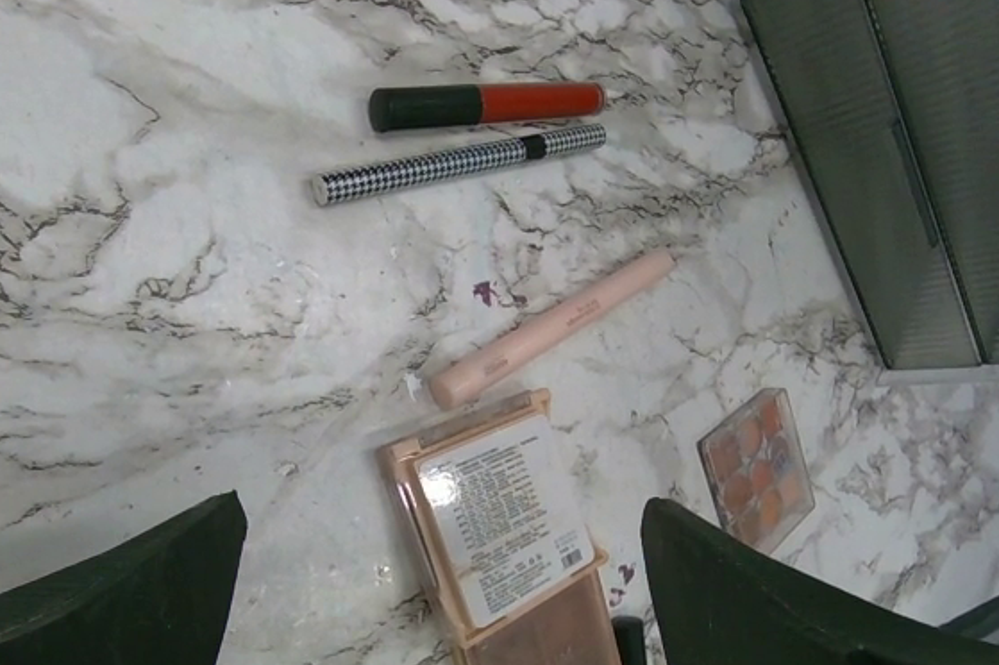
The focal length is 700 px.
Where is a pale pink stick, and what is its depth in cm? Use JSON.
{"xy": [456, 385], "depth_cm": 23.7}
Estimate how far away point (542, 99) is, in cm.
25.8
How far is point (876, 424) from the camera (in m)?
0.439
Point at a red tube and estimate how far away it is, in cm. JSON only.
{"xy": [508, 102], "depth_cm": 24.8}
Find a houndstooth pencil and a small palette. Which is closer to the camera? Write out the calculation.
Houndstooth pencil: pixel (342, 185), depth ~ 21.5 cm
Small palette: pixel (749, 456), depth ~ 34.3 cm
Compare the depths: 21.5 < 34.3
Closer: houndstooth pencil
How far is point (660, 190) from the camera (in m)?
0.315
